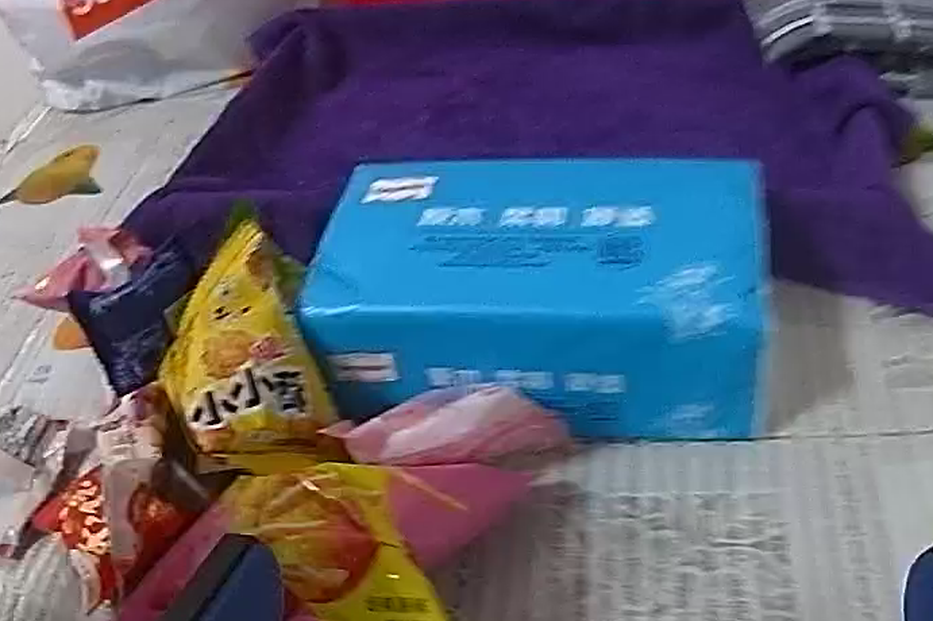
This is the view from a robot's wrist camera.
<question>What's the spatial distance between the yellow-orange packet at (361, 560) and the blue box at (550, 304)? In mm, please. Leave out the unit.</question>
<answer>98</answer>
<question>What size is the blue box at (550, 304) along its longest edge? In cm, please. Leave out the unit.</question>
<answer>15.3</answer>
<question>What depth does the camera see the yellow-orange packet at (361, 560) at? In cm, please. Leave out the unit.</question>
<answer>19.1</answer>
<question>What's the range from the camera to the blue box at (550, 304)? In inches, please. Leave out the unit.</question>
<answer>9.9</answer>
